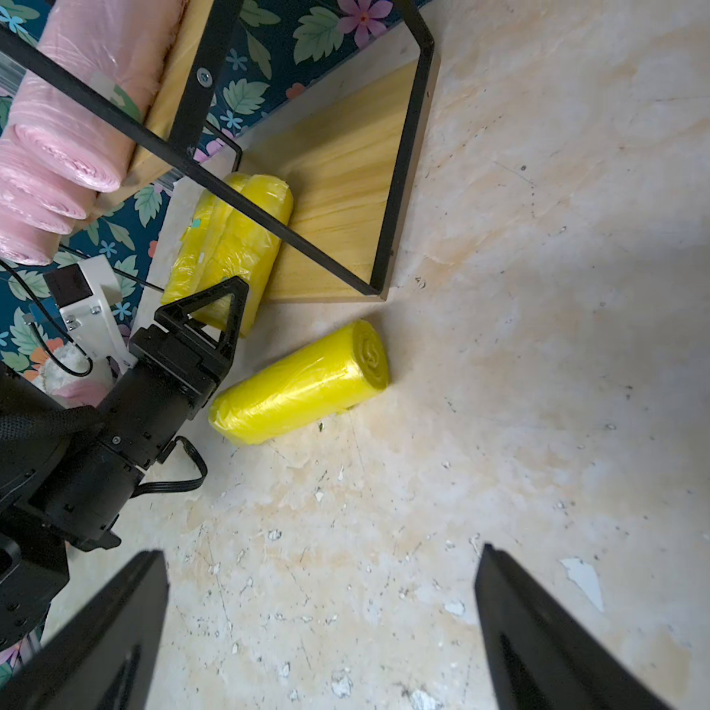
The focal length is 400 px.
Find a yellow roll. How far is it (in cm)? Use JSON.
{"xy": [336, 373], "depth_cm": 24.9}
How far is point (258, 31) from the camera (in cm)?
46.7
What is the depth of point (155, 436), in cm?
25.8
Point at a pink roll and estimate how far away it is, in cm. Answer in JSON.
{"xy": [1, 232], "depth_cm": 27.7}
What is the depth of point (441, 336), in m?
0.253
